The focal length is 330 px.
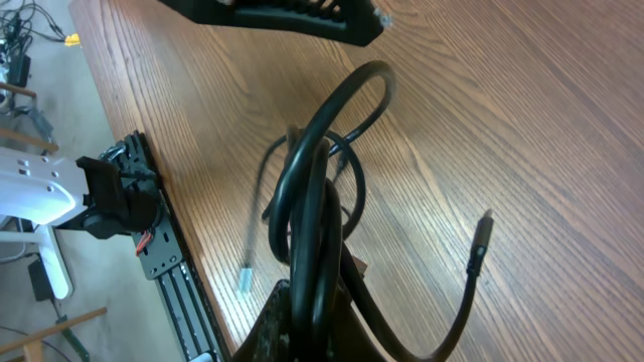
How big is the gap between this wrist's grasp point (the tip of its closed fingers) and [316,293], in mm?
22

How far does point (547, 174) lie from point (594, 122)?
0.087m

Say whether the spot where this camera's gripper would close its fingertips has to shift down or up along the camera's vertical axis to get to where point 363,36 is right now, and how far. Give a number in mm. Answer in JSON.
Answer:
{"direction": "up", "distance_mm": 98}

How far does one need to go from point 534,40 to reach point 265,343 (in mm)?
533

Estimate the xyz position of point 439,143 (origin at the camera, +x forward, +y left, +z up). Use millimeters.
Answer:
(443, -163, 49)

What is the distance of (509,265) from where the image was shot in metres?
0.391

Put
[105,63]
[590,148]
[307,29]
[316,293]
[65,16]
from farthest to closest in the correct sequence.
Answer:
[65,16] → [105,63] → [590,148] → [307,29] → [316,293]

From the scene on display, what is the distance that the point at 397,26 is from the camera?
1.628ft

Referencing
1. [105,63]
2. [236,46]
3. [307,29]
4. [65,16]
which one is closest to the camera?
[307,29]

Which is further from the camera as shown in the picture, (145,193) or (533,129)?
(145,193)

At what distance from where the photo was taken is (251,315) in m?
0.460

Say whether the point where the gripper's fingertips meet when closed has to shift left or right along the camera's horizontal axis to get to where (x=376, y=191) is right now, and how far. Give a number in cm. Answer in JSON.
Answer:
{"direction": "right", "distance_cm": 7.9}

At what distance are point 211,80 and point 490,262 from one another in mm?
510

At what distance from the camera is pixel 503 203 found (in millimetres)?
407

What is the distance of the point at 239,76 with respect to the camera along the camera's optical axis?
55.1 cm

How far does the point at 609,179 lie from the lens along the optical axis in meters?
0.384

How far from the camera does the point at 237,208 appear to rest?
0.500 m

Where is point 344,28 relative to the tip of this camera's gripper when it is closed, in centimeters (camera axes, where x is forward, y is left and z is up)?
(4.5, -1.1, 10.0)

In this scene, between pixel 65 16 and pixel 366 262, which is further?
pixel 65 16

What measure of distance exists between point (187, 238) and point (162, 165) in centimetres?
13.8

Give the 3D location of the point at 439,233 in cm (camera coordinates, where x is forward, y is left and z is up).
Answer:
(41.9, -15.4, -7.0)

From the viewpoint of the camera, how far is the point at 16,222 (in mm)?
1763

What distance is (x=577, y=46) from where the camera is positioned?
425mm

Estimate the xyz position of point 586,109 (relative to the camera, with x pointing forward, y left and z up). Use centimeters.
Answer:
(40.7, -33.6, 8.8)

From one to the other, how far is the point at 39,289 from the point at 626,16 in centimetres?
227.1

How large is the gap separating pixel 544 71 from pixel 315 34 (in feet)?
1.377

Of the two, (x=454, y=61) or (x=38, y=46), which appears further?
(x=38, y=46)
